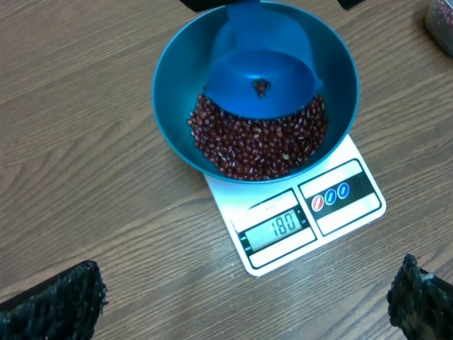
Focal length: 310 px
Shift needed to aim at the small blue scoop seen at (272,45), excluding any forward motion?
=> Right: 0.014 m and up: 0.056 m.
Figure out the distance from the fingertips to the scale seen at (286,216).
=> 0.206 m.
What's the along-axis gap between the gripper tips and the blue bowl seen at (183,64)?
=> 0.225 m.
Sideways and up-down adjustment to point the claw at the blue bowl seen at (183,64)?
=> Left: 0.064 m and up: 0.036 m.
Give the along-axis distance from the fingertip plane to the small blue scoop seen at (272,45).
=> 0.166 m.
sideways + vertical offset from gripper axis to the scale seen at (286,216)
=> Right: 0.032 m and down: 0.099 m.
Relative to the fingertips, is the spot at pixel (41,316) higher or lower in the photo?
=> Lower.
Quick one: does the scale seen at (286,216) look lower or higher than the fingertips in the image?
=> Higher.
